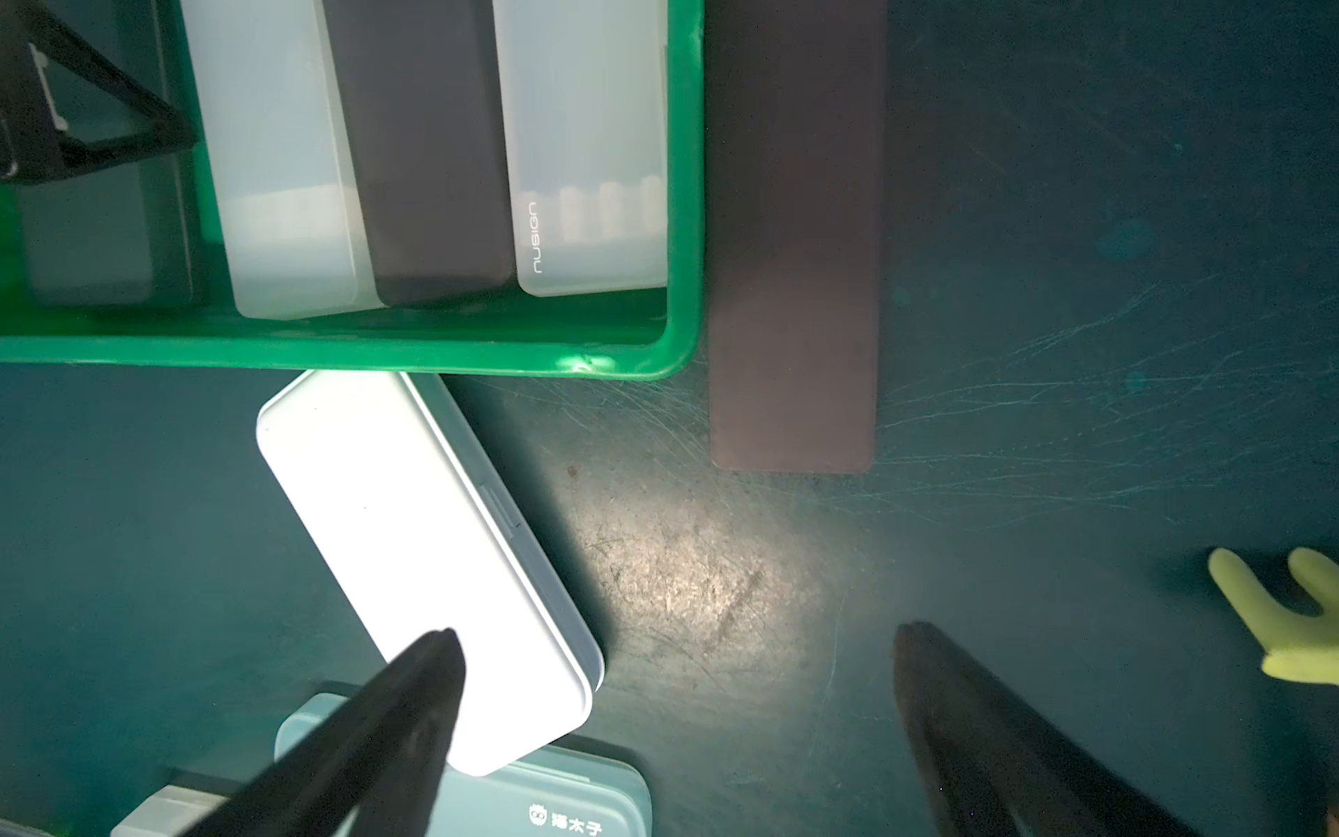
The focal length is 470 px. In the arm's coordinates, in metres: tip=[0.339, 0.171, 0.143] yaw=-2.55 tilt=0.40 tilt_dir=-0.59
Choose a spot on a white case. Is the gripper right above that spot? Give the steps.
White case: at (369, 446)
Going straight down, the gripper lands at: (715, 488)
Error right in the picture ~ -0.160 m
Error up in the picture ~ 0.017 m
Picture right, in the arm's axes = (cos(yaw), sin(yaw)) = (cos(-2.55), sin(-2.55)) = (-0.830, -0.558)
Picture up, in the arm's axes = (-sin(yaw), cos(yaw)) = (0.558, -0.830)
Move = error right * picture right + error up * picture up = -0.160 * (-0.830, -0.558) + 0.017 * (0.558, -0.830) = (0.142, 0.075) m
Target = tip + move = (0.339, 0.171) + (0.142, 0.075) = (0.481, 0.246) m
Distance to move = sqrt(0.142**2 + 0.075**2) = 0.161 m
Lined up (within 0.02 m)? 0.161 >= 0.02, so no
